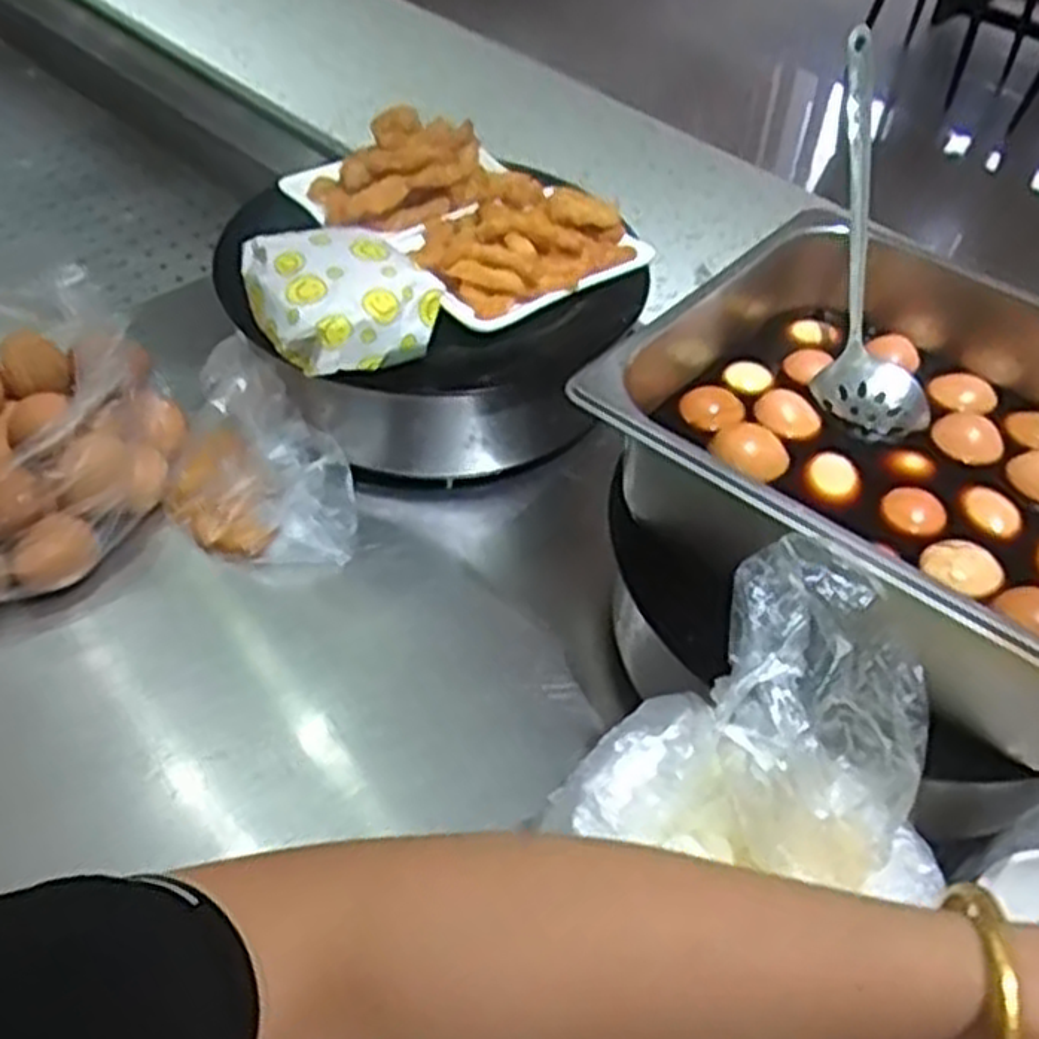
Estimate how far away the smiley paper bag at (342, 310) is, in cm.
66.9
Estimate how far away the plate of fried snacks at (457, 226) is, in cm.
76.3
